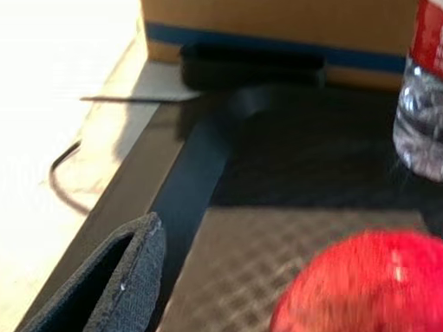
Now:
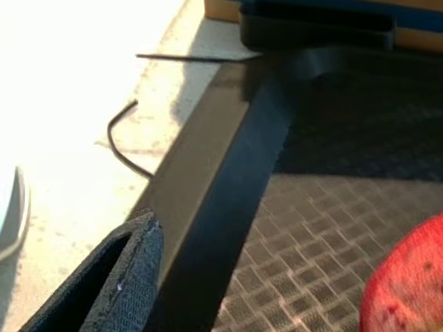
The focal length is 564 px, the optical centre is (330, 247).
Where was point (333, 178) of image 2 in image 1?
[265, 210]
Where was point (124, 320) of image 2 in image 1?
on the gripper
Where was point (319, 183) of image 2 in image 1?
[251, 215]
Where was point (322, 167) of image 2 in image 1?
[255, 200]
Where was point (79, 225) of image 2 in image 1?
[21, 263]
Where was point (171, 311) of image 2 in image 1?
out of view
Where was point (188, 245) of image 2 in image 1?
hidden
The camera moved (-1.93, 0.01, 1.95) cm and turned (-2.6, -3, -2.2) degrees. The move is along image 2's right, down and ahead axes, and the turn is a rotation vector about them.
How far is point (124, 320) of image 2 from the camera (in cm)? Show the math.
Match in image 1: it moves with the camera, so can't triangulate
Estimated depth ≈ 9.8 cm
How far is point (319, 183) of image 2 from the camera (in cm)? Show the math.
Match in image 1: (251, 215)
Lens distortion: small
Corrected for the turn = (251, 215) rotated by (2.6, 3, 2.2) degrees = (282, 187)
Shift in x = 282 - 319 = -37 px
Pixels from centre = 282 - 330 = -48 px
Depth = (focal length · move right - pixels from centre · move ahead) / shift = (564 · (-1.93) - (-48) · 1.95) / (-37) = (-1088.52 - (-93.6)) / (-37) = -994.92 / (-37) = 26.9 cm
